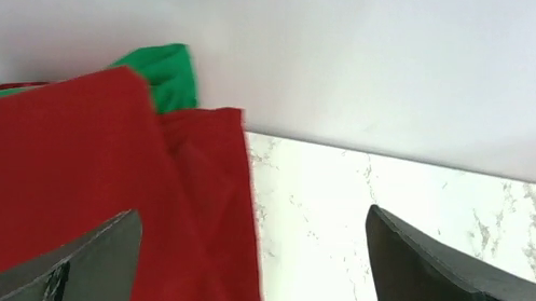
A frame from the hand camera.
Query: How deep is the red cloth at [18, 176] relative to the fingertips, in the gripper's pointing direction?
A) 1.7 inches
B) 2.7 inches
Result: B
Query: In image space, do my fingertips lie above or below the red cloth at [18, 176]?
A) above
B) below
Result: B
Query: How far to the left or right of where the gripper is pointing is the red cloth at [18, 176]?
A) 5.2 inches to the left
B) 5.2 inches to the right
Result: A
